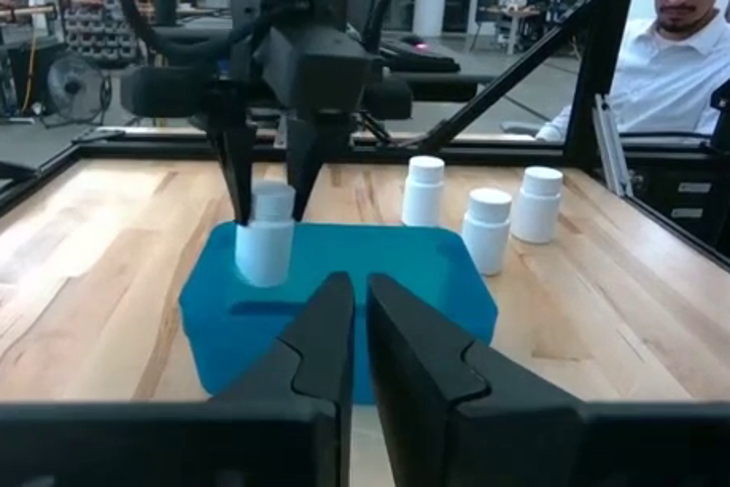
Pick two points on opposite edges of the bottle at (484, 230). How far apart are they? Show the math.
True size ≈ 4.0 cm
Edges: (463, 226), (507, 235)
Size in pixels = √((507 − 463)² + (235 − 226)²) = 45 px
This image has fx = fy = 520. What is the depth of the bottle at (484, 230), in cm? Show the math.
Depth = focal length × true size ÷ size in pixels = 520 × 4.0 ÷ 45 = 46.2 cm
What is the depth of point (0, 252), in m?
0.51
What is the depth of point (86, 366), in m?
0.36
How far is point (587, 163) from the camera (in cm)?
81.1
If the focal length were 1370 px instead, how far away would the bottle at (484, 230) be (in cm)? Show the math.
Depth = focal length × true size ÷ size in pixels = 1370 × 4.0 ÷ 45 = 121.8 cm
